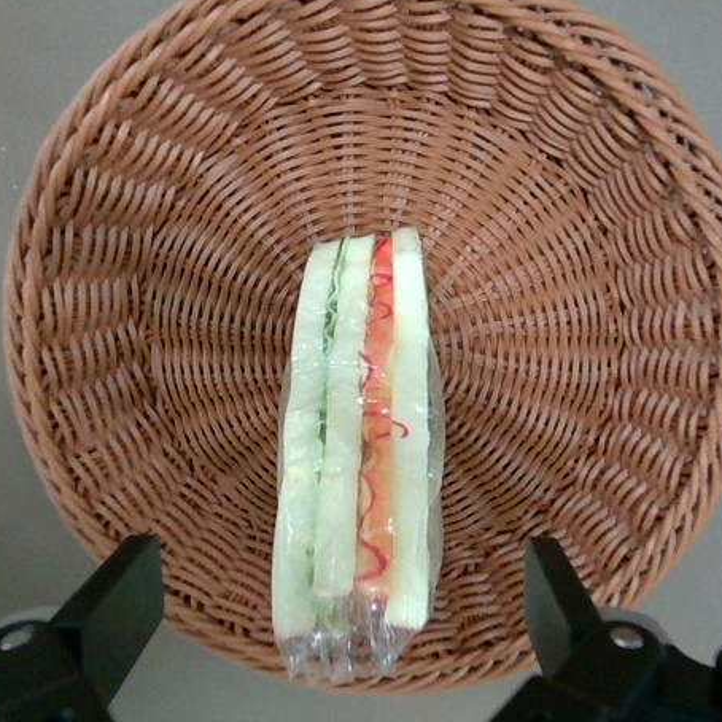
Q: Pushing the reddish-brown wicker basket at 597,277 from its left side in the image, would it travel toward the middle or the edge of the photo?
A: the edge
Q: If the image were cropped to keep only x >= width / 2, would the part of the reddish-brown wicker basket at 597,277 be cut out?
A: no
